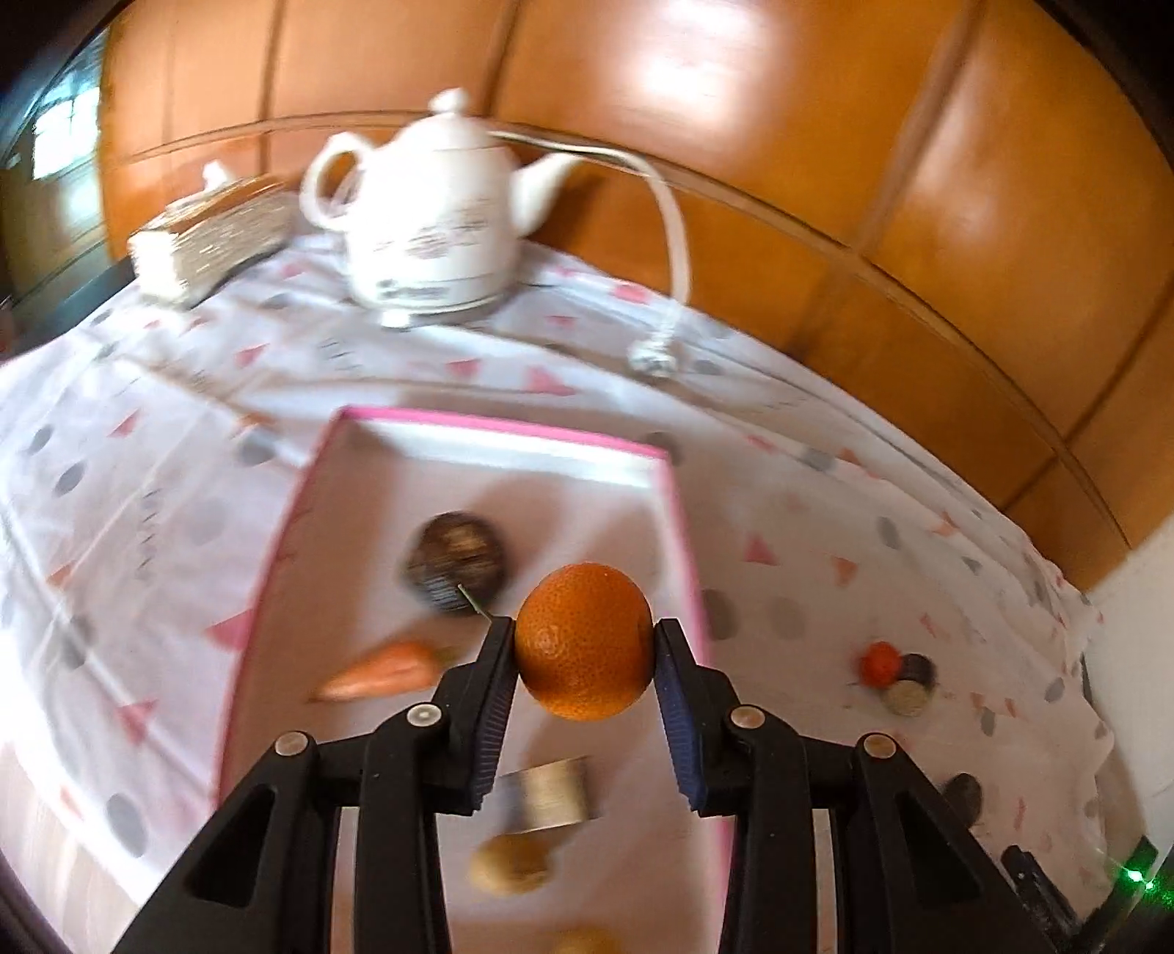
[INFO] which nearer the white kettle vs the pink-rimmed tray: The pink-rimmed tray.
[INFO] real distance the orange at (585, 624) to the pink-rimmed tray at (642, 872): 5 in.
